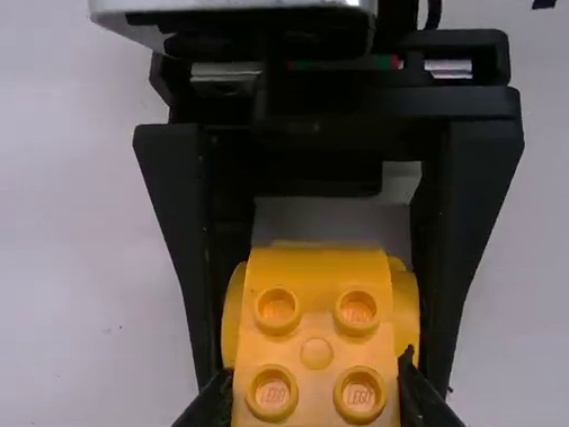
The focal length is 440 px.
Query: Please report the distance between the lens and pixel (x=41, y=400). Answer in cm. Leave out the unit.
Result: 14.6
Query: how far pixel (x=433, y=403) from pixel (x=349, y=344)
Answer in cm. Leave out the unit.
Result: 2.1
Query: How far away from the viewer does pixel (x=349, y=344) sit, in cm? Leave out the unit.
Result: 8.7
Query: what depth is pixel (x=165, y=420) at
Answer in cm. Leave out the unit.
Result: 13.8
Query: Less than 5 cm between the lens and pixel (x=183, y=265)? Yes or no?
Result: no
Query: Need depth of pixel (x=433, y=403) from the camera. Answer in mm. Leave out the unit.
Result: 71
